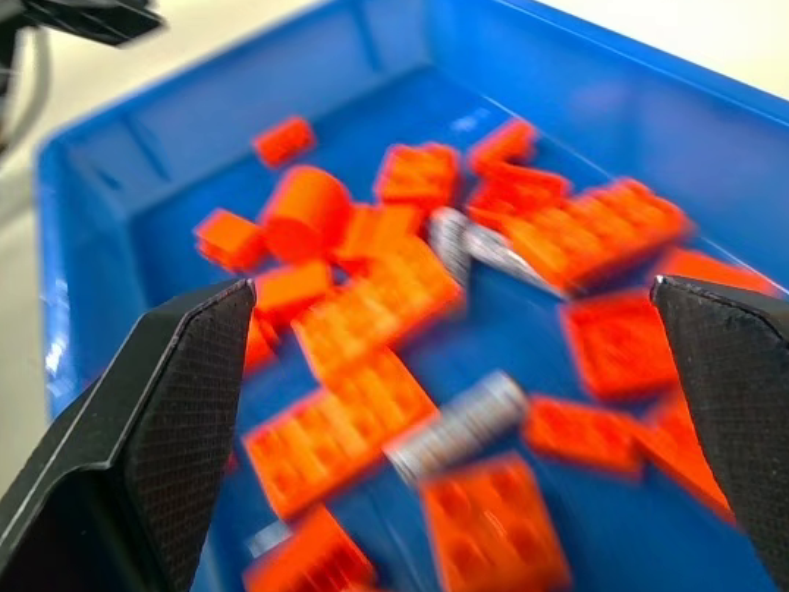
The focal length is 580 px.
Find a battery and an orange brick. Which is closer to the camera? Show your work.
Battery: at (487, 408), depth ≈ 17.9 cm
Orange brick: at (494, 539), depth ≈ 14.4 cm
Depths: 14.4 < 17.9
Answer: orange brick
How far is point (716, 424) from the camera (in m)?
0.084
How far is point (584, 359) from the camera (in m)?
0.175
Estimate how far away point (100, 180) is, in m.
0.306
